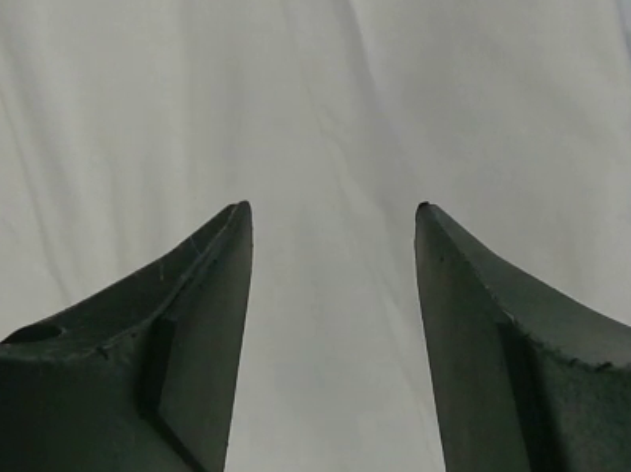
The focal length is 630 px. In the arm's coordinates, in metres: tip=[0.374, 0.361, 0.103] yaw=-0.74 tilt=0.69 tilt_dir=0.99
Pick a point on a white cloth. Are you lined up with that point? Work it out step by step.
White cloth: pixel (108, 22)
Spot straight below the gripper: (364, 145)
Error right in the image ≈ -0.099 m
Error up in the image ≈ 0.045 m
Image right, in the arm's axes = (cos(yaw), sin(yaw)) = (cos(-0.74), sin(-0.74)) = (0.738, -0.674)
Image up, in the arm's axes = (-sin(yaw), cos(yaw)) = (0.674, 0.738)
Move = error right × image right + error up × image up = -0.099 × (0.738, -0.674) + 0.045 × (0.674, 0.738) = (-0.043, 0.100) m
Target = tip + move = (0.374, 0.361) + (-0.043, 0.100) = (0.331, 0.461) m
Length of the move = √((-0.043)² + 0.100²) = 0.109 m
Lined up (within 0.02 m)? 0.109 ≥ 0.02, so no
